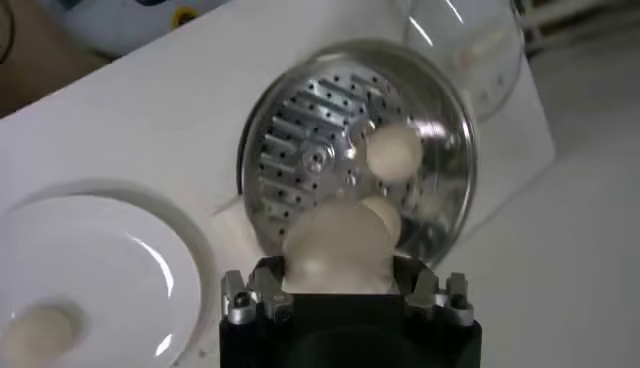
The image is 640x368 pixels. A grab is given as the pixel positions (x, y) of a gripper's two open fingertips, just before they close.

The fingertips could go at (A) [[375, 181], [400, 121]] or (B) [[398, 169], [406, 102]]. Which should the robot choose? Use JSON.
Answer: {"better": "A", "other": "finger_hits_object"}

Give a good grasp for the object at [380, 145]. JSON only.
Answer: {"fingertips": [[388, 186], [394, 118]]}

